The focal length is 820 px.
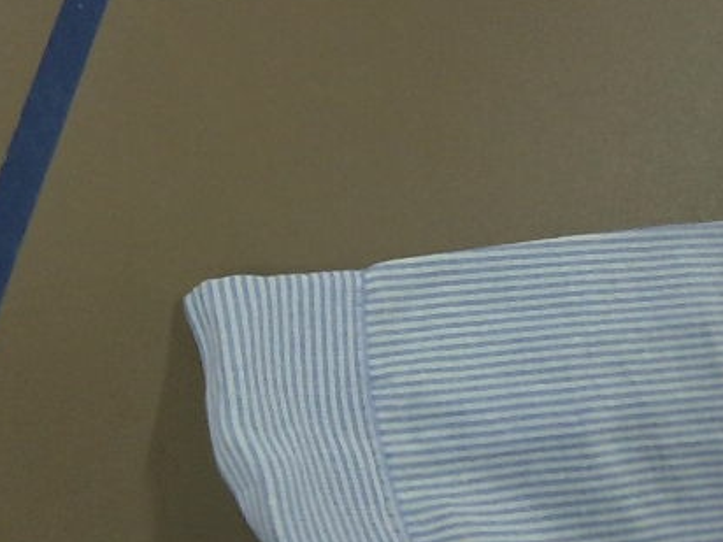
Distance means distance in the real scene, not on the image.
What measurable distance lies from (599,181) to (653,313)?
3.7 cm

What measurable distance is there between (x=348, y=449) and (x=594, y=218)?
8.9 cm

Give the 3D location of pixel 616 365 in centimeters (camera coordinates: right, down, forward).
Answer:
(6.2, 2.3, 20.3)

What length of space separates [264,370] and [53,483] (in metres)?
0.05

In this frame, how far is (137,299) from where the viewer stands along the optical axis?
0.18 m

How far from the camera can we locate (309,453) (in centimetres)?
17.4

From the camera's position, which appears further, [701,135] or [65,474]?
[701,135]

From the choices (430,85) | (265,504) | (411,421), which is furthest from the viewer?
(430,85)

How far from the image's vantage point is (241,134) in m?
0.20

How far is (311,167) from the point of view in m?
0.20

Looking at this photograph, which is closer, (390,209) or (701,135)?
(390,209)

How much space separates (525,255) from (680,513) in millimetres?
70

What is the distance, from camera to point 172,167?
190 millimetres

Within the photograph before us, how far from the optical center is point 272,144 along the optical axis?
19.8 cm

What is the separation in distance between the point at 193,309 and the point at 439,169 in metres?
0.07

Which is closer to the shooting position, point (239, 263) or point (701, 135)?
point (239, 263)

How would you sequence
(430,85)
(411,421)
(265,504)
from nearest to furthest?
1. (265,504)
2. (411,421)
3. (430,85)

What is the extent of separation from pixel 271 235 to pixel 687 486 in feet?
0.38

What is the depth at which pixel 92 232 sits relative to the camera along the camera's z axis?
18.2cm

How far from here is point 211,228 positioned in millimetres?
189

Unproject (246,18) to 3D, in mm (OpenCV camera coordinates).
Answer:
(-29, -64, 204)

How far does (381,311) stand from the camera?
0.627 ft

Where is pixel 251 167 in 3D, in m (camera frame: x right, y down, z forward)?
(-0.026, -0.025, 0.195)
